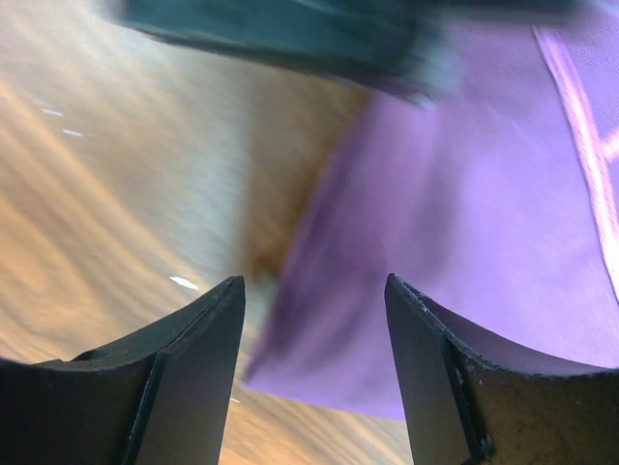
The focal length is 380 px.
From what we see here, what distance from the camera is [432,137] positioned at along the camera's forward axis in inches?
5.59

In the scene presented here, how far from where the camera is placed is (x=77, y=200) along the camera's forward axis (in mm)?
155

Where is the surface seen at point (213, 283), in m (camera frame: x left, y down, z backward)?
(0.046, 0.020, -0.167)

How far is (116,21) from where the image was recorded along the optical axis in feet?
0.432

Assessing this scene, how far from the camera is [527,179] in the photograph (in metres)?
0.146

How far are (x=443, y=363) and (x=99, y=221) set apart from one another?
145 millimetres

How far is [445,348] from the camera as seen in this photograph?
3.25 inches

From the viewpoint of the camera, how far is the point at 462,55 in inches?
5.20

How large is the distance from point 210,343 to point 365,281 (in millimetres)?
78

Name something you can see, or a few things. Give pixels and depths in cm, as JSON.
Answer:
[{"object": "napkin", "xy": [464, 243], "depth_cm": 15.6}]

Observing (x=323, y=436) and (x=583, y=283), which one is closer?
(x=583, y=283)

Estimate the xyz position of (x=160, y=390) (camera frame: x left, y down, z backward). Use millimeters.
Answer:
(30, 29, -71)

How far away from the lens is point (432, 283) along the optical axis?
163 millimetres

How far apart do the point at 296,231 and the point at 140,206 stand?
0.065m

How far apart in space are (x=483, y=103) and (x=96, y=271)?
0.173 meters

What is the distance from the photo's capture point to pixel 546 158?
0.143 metres

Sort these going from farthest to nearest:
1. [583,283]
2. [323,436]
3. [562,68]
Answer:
[323,436], [583,283], [562,68]

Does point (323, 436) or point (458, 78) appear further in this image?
point (323, 436)
